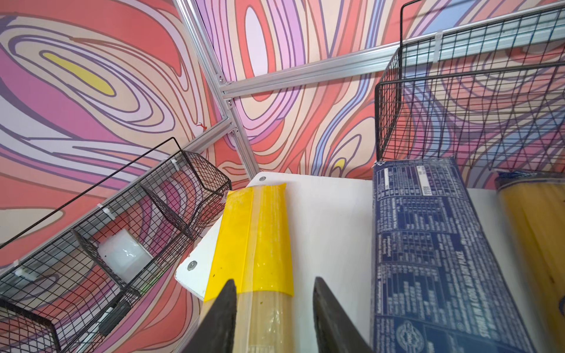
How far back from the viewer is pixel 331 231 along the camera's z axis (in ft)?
0.700

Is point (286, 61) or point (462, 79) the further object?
point (286, 61)

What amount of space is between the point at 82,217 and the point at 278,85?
458 mm

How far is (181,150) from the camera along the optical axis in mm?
476

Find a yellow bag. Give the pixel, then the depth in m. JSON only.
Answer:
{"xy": [257, 238], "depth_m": 0.202}

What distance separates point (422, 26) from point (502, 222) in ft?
0.892

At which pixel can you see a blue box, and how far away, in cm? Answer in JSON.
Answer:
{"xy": [443, 259], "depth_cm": 12.2}

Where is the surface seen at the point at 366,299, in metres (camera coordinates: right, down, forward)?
(0.075, 0.091, 0.155)

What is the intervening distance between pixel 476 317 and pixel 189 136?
55.8cm

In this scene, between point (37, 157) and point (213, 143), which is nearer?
point (37, 157)

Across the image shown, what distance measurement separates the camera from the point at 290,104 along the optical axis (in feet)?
1.615

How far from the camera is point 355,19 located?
327 mm

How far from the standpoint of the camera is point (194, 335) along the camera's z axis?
6.3cm

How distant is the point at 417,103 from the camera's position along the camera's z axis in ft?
1.112

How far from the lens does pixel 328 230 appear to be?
0.708ft

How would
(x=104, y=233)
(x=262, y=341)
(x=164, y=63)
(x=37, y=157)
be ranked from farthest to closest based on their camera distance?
(x=164, y=63), (x=104, y=233), (x=37, y=157), (x=262, y=341)

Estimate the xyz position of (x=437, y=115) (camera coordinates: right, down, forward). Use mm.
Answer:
(282, -96, 335)

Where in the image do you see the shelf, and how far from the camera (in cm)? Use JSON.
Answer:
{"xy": [330, 229], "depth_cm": 21.7}

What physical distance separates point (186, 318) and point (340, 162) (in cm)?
60.3

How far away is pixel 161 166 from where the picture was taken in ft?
1.469
